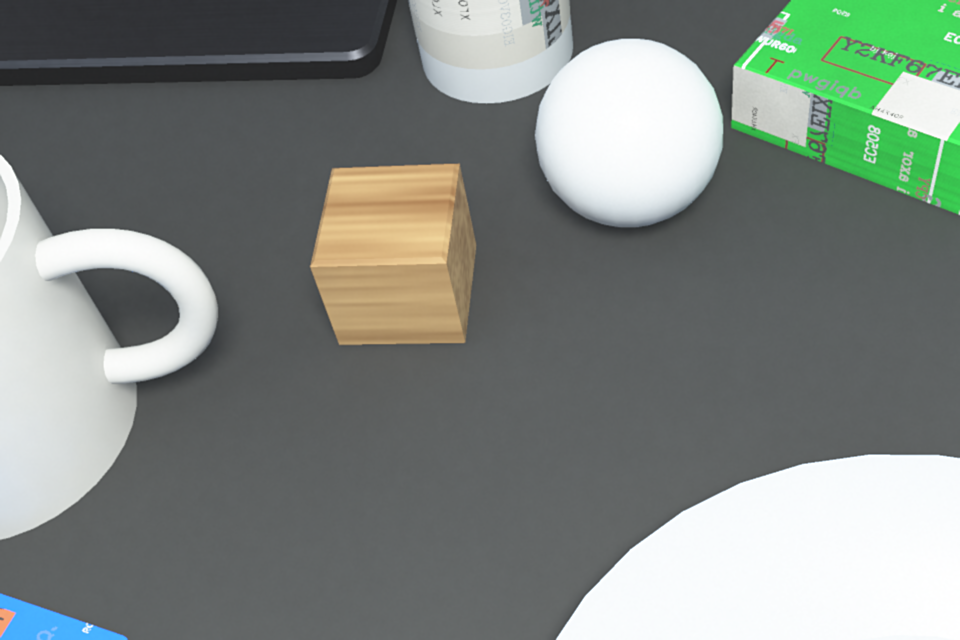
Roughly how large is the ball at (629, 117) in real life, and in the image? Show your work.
Actual size: about 5.3 cm
Opposite edges: (629, 39), (629, 226)
Size in pixels = 226 - 39 = 187 px
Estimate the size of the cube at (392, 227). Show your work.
Actual size: about 5.1 cm
Opposite edges: (391, 166), (394, 343)
Size in pixels = sqrt((394 - 391)^2 + (343 - 166)^2) = 177 px
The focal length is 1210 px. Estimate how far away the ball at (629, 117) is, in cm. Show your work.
Depth = focal length * actual size / size in pixels = 1210 * 5.3 / 187 = 34.3 cm
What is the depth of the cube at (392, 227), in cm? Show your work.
Depth = focal length * actual size / size in pixels = 1210 * 5.1 / 177 = 34.9 cm
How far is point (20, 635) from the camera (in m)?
0.31
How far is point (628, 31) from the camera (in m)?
0.43
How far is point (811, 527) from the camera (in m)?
0.29
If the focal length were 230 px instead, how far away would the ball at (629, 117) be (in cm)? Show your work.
Depth = focal length * actual size / size in pixels = 230 * 5.3 / 187 = 6.5 cm
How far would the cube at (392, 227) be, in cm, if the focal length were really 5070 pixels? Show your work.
Depth = focal length * actual size / size in pixels = 5070 * 5.1 / 177 = 146.1 cm
